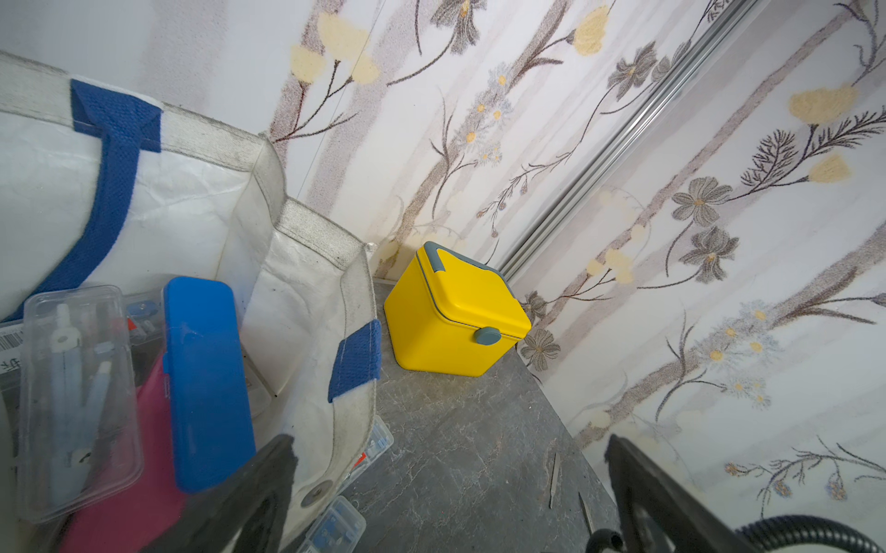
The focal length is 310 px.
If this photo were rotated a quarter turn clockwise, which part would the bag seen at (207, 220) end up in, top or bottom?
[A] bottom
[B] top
B
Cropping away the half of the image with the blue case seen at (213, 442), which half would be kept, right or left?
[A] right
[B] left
A
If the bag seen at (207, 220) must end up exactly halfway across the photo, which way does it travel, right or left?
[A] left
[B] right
B
